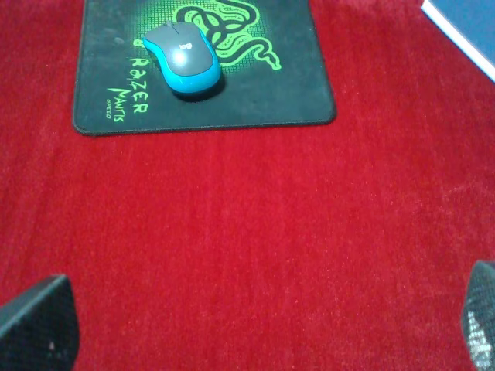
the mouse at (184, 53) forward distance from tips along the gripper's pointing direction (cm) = 34.3
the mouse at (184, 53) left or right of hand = left
